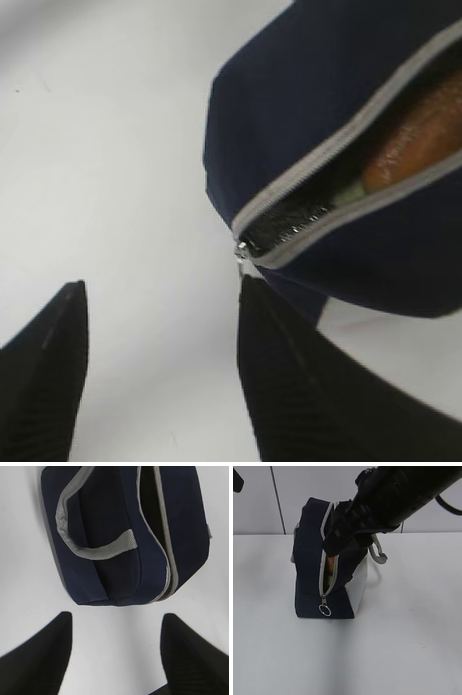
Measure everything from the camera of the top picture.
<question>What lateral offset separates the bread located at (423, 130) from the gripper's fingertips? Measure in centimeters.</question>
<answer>14.9 cm right</answer>
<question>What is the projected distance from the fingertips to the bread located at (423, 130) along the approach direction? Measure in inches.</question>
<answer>6.1 in</answer>
